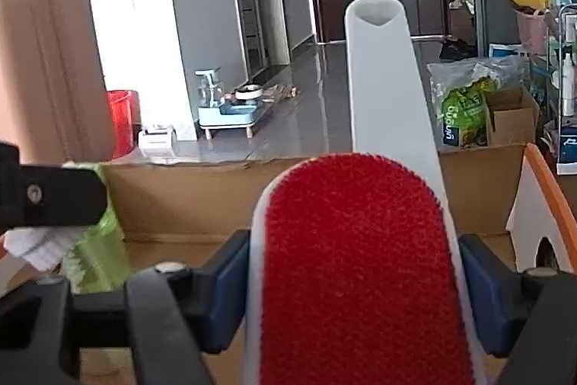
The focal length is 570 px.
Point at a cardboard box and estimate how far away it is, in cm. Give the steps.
Position in the image: (501, 123)
Edge pixels: (486, 118), (538, 114)
Apparent size = √((538 − 486)² + (118 − 114)²) = 52 px
True size ≈ 20.1 cm
Distance from the camera = focal length × true size ÷ apparent size = 570 × 20.1 ÷ 52 = 220.3 cm
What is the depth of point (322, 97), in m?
3.471
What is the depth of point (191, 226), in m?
0.422
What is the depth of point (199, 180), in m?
0.408
